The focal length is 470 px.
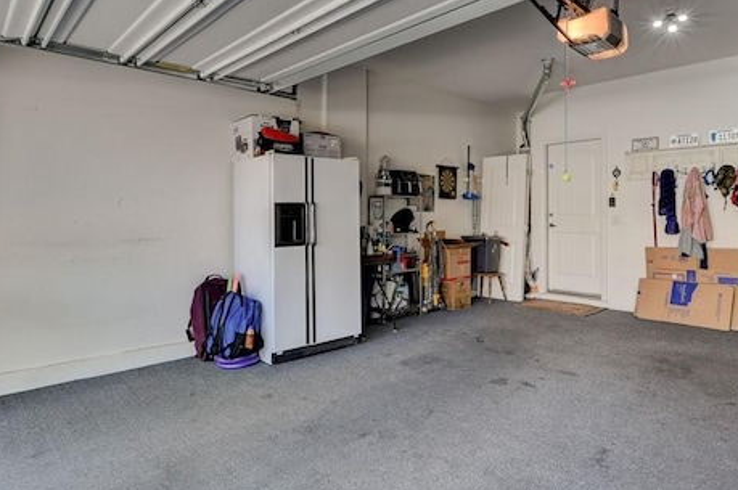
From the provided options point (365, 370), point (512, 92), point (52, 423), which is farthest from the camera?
point (512, 92)

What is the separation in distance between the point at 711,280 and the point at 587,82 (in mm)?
2957

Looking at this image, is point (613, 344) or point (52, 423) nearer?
point (52, 423)

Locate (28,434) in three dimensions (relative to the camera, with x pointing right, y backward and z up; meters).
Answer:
(-2.01, -3.11, -1.13)

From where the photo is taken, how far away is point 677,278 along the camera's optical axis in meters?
5.34

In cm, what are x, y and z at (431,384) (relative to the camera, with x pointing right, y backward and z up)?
(49, -357, -105)

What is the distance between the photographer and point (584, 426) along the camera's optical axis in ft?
9.13

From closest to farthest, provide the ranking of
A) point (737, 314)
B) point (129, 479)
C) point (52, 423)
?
point (129, 479)
point (52, 423)
point (737, 314)

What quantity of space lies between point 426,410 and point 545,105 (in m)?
5.41

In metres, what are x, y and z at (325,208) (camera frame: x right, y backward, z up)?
(-0.39, -4.54, 0.35)

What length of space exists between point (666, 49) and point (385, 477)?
504 centimetres

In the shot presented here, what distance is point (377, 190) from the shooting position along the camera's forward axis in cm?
579

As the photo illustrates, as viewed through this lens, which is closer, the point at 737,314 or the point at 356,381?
the point at 356,381

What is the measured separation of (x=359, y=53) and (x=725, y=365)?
3.98 metres

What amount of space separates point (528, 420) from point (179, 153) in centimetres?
367

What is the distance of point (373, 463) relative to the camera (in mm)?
2507

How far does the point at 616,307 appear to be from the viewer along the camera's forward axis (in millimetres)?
5998

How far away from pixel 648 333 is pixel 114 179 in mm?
5349

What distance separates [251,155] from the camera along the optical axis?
451 cm

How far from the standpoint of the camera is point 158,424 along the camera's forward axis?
10.3ft

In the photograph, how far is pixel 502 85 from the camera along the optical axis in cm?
604

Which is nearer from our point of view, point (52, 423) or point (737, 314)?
point (52, 423)

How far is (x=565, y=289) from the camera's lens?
6.71 metres
